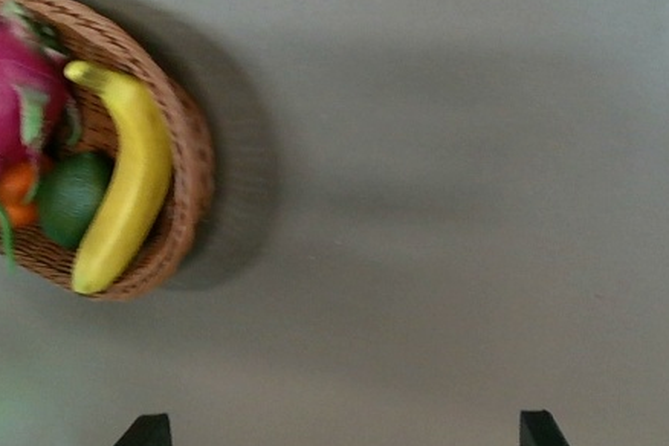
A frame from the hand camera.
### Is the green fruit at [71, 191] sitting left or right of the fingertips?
Going by the photo, left.

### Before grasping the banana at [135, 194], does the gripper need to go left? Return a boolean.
True

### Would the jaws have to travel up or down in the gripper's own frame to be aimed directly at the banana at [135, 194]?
Go up.

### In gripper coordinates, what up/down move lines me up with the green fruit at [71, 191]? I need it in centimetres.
You'd move 3.6 centimetres up.

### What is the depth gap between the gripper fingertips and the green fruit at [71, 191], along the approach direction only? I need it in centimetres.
The green fruit at [71, 191] is 32.8 centimetres ahead.

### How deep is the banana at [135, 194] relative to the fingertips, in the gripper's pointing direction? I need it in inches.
That'd be 12.4 inches.

